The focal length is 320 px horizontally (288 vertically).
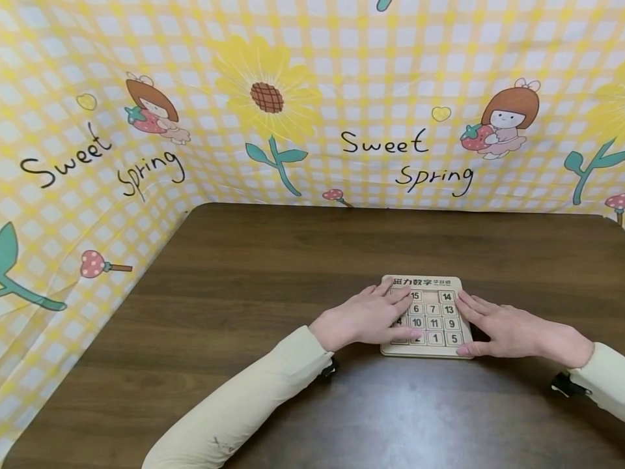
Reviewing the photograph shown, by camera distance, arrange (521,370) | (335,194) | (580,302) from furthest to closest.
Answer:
(335,194)
(580,302)
(521,370)

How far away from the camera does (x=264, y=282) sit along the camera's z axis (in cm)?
62.8

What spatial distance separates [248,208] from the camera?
84.0cm

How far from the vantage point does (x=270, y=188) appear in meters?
0.751

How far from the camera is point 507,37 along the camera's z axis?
16.15 inches

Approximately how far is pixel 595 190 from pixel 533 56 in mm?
376

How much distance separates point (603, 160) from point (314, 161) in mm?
566

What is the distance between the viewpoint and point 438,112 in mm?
505

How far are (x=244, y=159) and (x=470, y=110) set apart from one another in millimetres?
447

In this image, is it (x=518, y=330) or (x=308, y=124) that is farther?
(x=308, y=124)

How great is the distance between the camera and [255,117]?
601 millimetres

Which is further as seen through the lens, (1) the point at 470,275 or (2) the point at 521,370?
(1) the point at 470,275

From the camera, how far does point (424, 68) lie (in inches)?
18.07

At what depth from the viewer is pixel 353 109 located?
52.5cm

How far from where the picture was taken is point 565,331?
14.07 inches

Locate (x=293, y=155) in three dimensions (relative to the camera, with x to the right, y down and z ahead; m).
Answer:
(-0.036, -0.176, 0.649)

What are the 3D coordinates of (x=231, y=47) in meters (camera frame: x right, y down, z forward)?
(-0.117, -0.309, 0.500)

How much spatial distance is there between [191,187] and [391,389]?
2.205 ft

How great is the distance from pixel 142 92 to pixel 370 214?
0.505 metres

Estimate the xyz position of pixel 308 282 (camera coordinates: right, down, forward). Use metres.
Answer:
(-0.006, 0.101, 0.612)

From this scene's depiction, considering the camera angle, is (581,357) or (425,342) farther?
(425,342)

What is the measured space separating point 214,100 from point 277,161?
16.0 cm

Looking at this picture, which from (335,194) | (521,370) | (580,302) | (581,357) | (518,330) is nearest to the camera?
(581,357)
